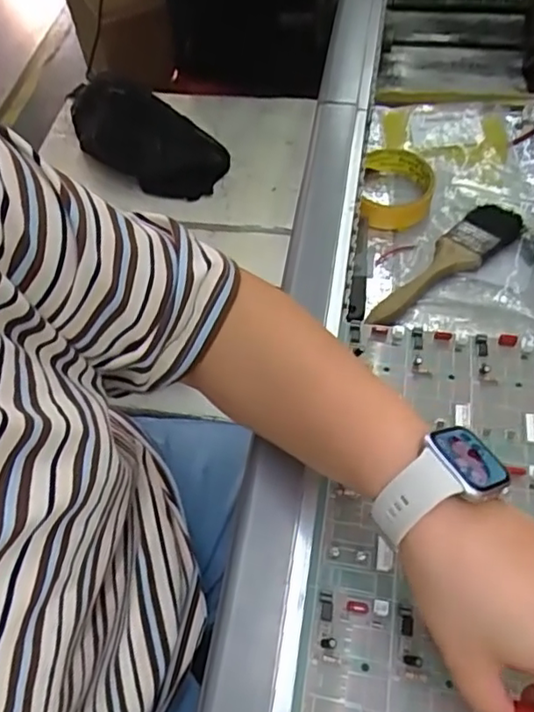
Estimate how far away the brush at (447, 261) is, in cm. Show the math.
Edge pixels: (366, 323), (514, 211)
Real size parallel to the image plane: about 17.4 cm
Size in pixels = sqrt((514 - 366)^2 + (323 - 211)^2) = 186 px
Focal length: about 610 px
Depth = focal length * real size / size in pixels = 610 * 17.4 / 186 = 57.1 cm
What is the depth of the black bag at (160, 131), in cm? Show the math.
Edge pixels: (72, 93), (214, 187)
Real size parallel to the image plane: about 24.8 cm
Size in pixels = sqrt((214 - 72)^2 + (187 - 93)^2) = 170 px
Depth = focal length * real size / size in pixels = 610 * 24.8 / 170 = 89.0 cm
